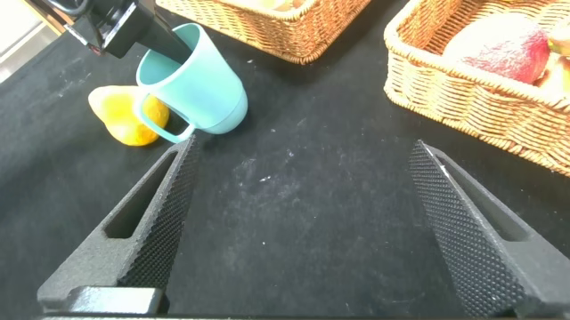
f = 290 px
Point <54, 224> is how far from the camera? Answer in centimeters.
about 34.7 cm
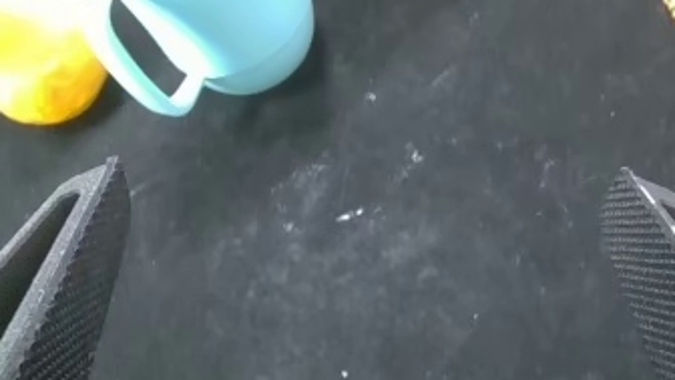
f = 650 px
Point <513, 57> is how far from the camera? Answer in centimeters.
about 27.9 cm
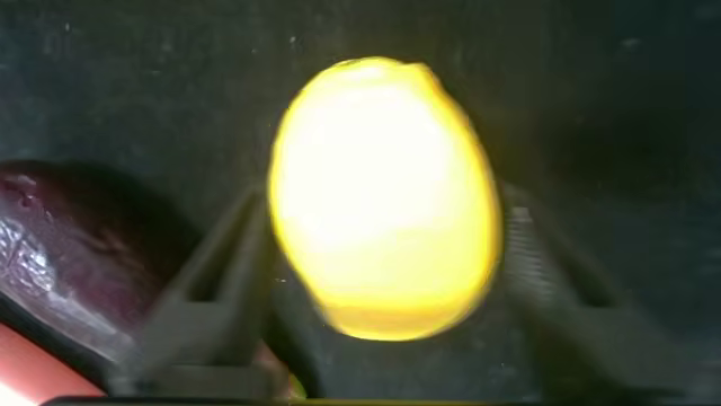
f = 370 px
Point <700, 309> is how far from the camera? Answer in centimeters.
about 14.2 cm
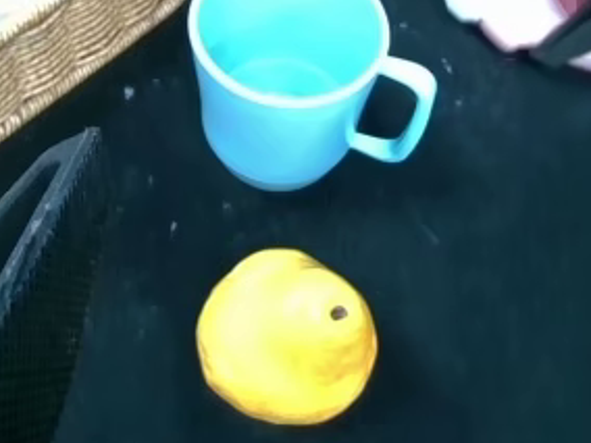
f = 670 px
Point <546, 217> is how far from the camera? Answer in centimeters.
about 34.6 cm
